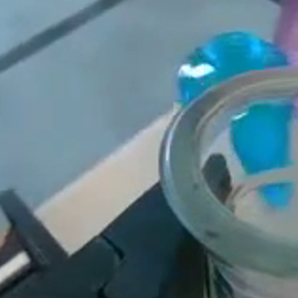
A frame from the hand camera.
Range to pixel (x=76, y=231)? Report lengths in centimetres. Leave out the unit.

41.8

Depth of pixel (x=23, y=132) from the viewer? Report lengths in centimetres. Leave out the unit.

189.1

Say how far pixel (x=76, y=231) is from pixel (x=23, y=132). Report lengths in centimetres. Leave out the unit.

151.1

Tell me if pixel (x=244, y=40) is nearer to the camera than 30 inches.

Yep

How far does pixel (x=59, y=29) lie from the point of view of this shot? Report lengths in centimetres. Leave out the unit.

217.3

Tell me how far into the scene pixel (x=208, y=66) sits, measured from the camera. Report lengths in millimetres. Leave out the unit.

365

